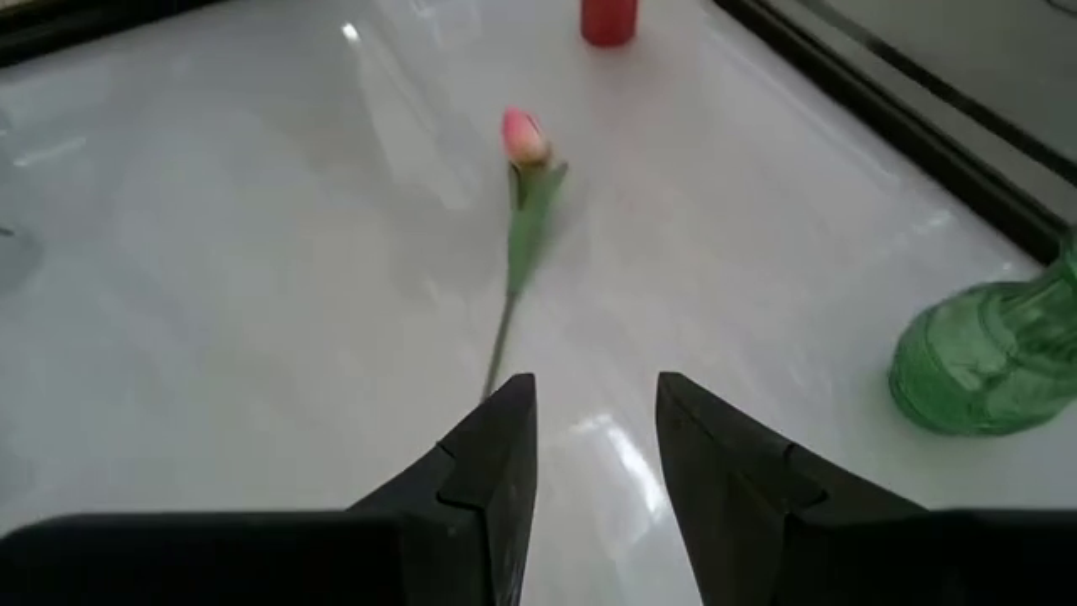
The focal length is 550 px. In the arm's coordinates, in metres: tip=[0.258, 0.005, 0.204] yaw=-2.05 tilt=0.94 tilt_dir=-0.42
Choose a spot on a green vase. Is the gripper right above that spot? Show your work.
Green vase: pixel (985, 359)
Spot straight below the gripper: (595, 560)
Gap right in the picture ≈ 0.185 m
Gap up in the picture ≈ 0.074 m
Picture right, in the arm's axes = (cos(yaw), sin(yaw)) = (cos(-2.05), sin(-2.05)) = (-0.461, -0.887)
Picture up, in the arm's axes = (-sin(yaw), cos(yaw)) = (0.887, -0.461)
Move = gap right × picture right + gap up × picture up = 0.185 × (-0.461, -0.887) + 0.074 × (0.887, -0.461) = (-0.020, -0.198) m
Target = tip + move = (0.258, 0.005) + (-0.020, -0.198) = (0.238, -0.193) m
Length of the move = √((-0.020)² + (-0.198)²) = 0.199 m
Lined up (within 0.02 m)? 0.199 ≥ 0.02, so no
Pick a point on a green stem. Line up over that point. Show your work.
Green stem: pixel (510, 295)
Spot straight below the gripper: (595, 560)
Gap right in the picture ≈ -0.050 m
Gap up in the picture ≈ 0.165 m
Picture right, in the arm's axes = (cos(yaw), sin(yaw)) = (cos(-2.05), sin(-2.05)) = (-0.461, -0.887)
Picture up, in the arm's axes = (-sin(yaw), cos(yaw)) = (0.887, -0.461)
Move = gap right × picture right + gap up × picture up = -0.050 × (-0.461, -0.887) + 0.165 × (0.887, -0.461) = (0.169, -0.032) m
Target = tip + move = (0.258, 0.005) + (0.169, -0.032) = (0.427, -0.027) m
Length of the move = √(0.169² + (-0.032)²) = 0.172 m
Already lined up (within 0.02 m)? 0.172 ≥ 0.02, so no
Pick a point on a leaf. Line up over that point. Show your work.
Leaf: pixel (529, 216)
Spot straight below the gripper: (595, 560)
Gap right in the picture ≈ -0.036 m
Gap up in the picture ≈ 0.217 m
Picture right, in the arm's axes = (cos(yaw), sin(yaw)) = (cos(-2.05), sin(-2.05)) = (-0.461, -0.887)
Picture up, in the arm's axes = (-sin(yaw), cos(yaw)) = (0.887, -0.461)
Move = gap right × picture right + gap up × picture up = -0.036 × (-0.461, -0.887) + 0.217 × (0.887, -0.461) = (0.209, -0.068) m
Target = tip + move = (0.258, 0.005) + (0.209, -0.068) = (0.467, -0.063) m
Length of the move = √(0.209² + (-0.068)²) = 0.220 m
Already lined up (within 0.02 m)? 0.220 ≥ 0.02, so no
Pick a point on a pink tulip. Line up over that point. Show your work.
Pink tulip: pixel (525, 142)
Spot straight below the gripper: (595, 560)
Gap right in the picture ≈ -0.038 m
Gap up in the picture ≈ 0.274 m
Picture right, in the arm's axes = (cos(yaw), sin(yaw)) = (cos(-2.05), sin(-2.05)) = (-0.461, -0.887)
Picture up, in the arm's axes = (-sin(yaw), cos(yaw)) = (0.887, -0.461)
Move = gap right × picture right + gap up × picture up = -0.038 × (-0.461, -0.887) + 0.274 × (0.887, -0.461) = (0.261, -0.093) m
Target = tip + move = (0.258, 0.005) + (0.261, -0.093) = (0.519, -0.088) m
Length of the move = √(0.261² + (-0.093)²) = 0.277 m
Already lined up (within 0.02 m)? 0.277 ≥ 0.02, so no
